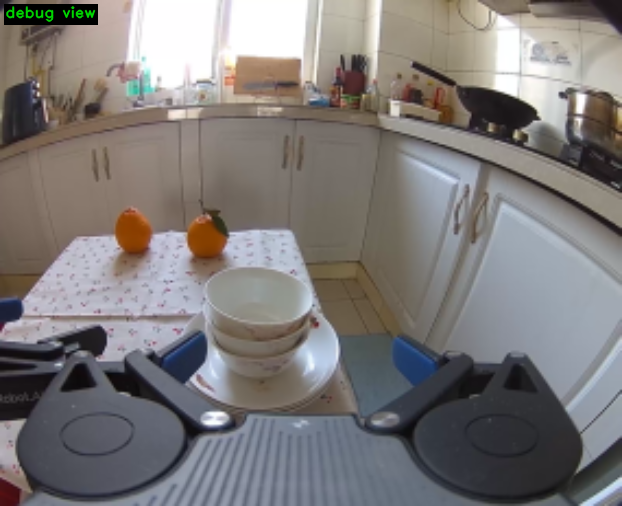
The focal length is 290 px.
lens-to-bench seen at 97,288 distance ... 0.426 metres
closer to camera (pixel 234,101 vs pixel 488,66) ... pixel 488,66
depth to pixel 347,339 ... 1.137 metres
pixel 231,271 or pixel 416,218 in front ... pixel 231,271
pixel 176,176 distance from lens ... 1.079 metres
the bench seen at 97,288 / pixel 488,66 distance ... 1.666 metres
